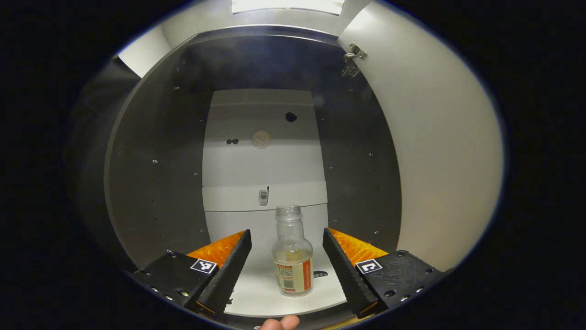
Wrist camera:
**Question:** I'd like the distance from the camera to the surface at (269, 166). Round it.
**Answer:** 0.36 metres

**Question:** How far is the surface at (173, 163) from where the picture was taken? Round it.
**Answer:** 0.20 metres

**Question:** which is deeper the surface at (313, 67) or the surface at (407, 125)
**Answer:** the surface at (313, 67)

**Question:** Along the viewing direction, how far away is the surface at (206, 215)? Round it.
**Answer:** 0.30 metres

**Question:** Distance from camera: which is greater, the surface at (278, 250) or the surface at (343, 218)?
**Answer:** the surface at (343, 218)

